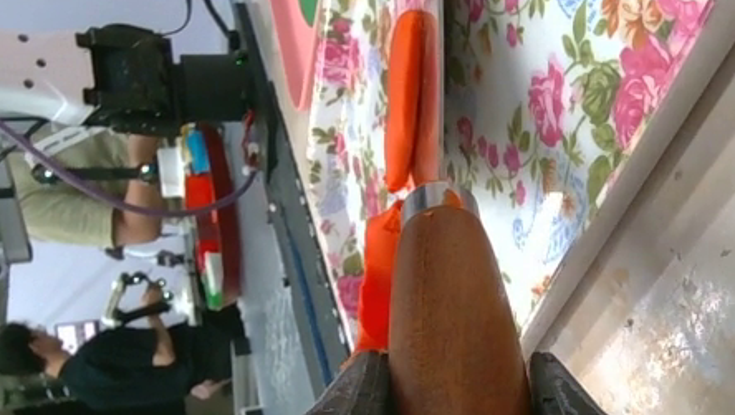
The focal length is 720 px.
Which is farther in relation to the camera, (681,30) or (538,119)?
(538,119)

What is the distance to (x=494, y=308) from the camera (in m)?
0.128

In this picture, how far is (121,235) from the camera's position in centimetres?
180.3

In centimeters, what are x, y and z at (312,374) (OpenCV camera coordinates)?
(-4.1, 12.9, 55.6)

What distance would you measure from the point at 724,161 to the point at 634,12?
0.123 feet

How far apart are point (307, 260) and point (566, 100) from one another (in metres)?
0.403

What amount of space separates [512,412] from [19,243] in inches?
44.73

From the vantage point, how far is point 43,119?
0.635 m

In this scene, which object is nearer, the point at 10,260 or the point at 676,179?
the point at 676,179

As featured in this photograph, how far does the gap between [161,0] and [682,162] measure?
93.2 cm

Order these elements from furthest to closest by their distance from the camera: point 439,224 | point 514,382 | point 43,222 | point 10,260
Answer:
point 43,222
point 10,260
point 439,224
point 514,382

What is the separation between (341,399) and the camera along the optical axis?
11.3 cm

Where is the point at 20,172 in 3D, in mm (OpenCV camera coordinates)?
(-475, -45, 1090)

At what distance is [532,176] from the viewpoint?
0.627 feet

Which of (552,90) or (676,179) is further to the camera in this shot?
(552,90)

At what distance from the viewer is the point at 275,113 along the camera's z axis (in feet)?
2.065

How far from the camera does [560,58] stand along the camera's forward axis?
0.559 feet

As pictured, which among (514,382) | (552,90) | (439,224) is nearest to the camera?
(514,382)

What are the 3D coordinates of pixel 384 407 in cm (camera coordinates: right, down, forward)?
(0.3, 3.3, 11.5)

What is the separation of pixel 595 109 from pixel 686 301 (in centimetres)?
4.9

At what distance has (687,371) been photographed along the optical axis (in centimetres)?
13.6

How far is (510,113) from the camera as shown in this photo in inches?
7.87

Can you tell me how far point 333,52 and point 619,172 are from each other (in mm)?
253
